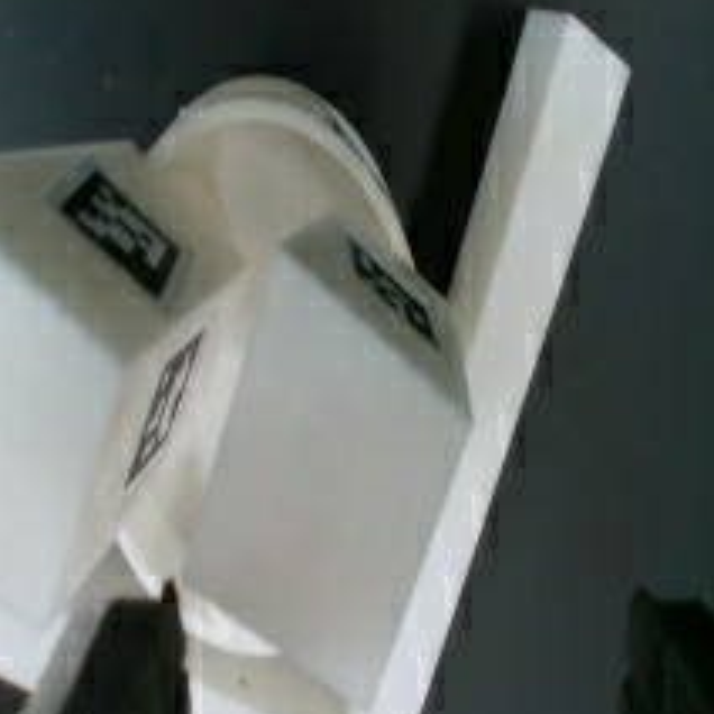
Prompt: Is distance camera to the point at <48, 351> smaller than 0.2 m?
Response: Yes

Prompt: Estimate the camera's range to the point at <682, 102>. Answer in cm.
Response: 18.2 cm

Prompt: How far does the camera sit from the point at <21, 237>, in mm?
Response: 90 mm

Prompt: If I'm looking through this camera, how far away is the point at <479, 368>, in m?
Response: 0.162 m

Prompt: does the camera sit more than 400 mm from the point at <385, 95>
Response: No

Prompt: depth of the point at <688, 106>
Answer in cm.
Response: 18.2 cm

